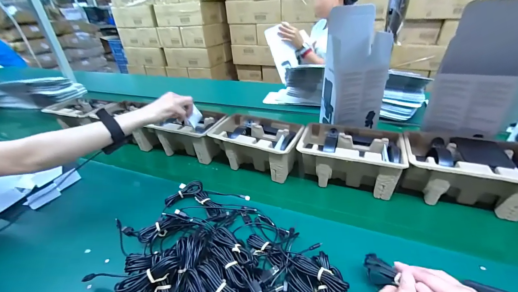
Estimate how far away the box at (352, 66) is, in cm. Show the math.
Opposite edges: (362, 4), (352, 127)
Real size ≈ 36.7 cm
Apparent size = √((362 − 352)² + (127 − 4)²) = 123 px
Focal length ≈ 240 px
Depth = focal length × real size ÷ apparent size = 240 × 36.7 ÷ 123 = 71.6 cm
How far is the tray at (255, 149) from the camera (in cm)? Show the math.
Opposite edges: (207, 133), (295, 157)
Real size ≈ 24.8 cm
Apparent size = √((295 − 207)² + (157 − 133)²) = 91 px
Depth = focal length × real size ÷ apparent size = 240 × 24.8 ÷ 91 = 65.4 cm
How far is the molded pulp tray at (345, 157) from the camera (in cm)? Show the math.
Opposite edges: (296, 144), (409, 166)
Real size ≈ 27.7 cm
Apparent size = √((409 − 296)² + (166 − 144)²) = 115 px
Depth = focal length × real size ÷ apparent size = 240 × 27.7 ÷ 115 = 57.8 cm
